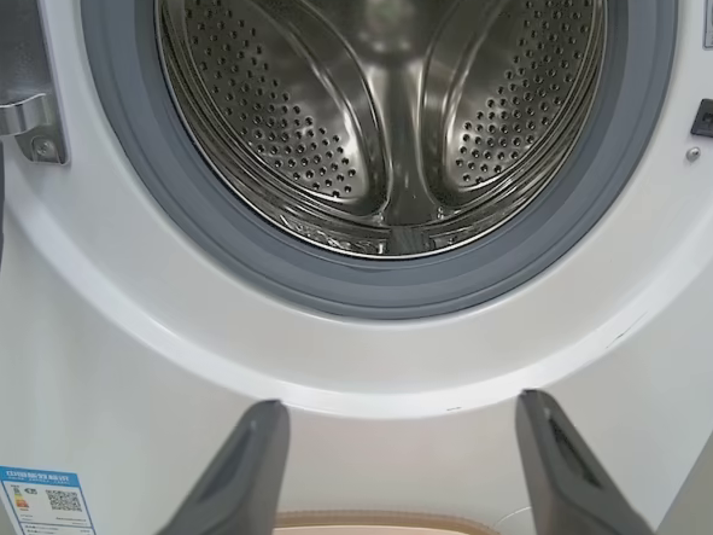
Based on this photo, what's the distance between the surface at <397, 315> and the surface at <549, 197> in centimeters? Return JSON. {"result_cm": 12.6}
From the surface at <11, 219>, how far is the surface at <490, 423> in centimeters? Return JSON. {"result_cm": 33.1}
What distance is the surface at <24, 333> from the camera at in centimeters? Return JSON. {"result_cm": 39.1}
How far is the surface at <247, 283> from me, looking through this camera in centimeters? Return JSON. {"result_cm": 38.9}
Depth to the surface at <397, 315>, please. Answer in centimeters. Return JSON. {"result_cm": 39.8}
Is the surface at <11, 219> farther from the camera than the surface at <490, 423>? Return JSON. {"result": false}
